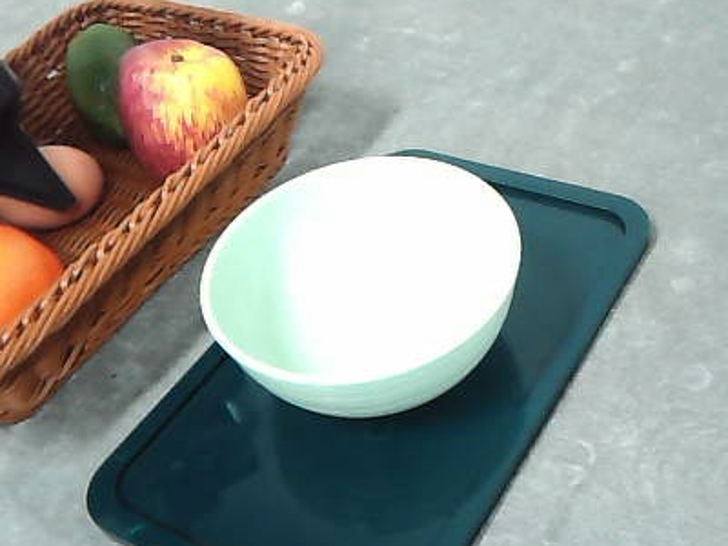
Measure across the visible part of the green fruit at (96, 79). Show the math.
Actual span ≈ 6.4 cm
Edges: (91, 131), (103, 24)
Apparent span = √((103 − 91)² + (131 − 24)²) = 108 px
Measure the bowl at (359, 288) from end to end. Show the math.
Actual span ≈ 12.8 cm
Edges: (201, 286), (514, 286)
Apparent span = 514 − 201 = 313 px
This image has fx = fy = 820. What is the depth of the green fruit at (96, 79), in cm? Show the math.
Depth = focal length × actual span ÷ apparent span = 820 × 6.4 ÷ 108 = 48.6 cm
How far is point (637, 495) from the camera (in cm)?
32.4
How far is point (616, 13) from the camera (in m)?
0.54
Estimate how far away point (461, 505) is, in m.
0.33
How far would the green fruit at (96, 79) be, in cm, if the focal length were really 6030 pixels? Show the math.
Depth = focal length × actual span ÷ apparent span = 6030 × 6.4 ÷ 108 = 357.3 cm
